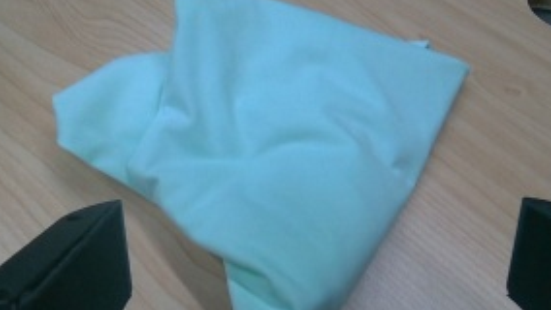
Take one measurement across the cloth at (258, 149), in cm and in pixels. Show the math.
Actual span: about 14.2 cm
Opposite edges: (113, 62), (387, 227)
Apparent span = sqrt((387 - 113)^2 + (227 - 62)^2) = 320 px
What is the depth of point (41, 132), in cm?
19.8
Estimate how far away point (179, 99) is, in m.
0.179
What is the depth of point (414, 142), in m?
0.193
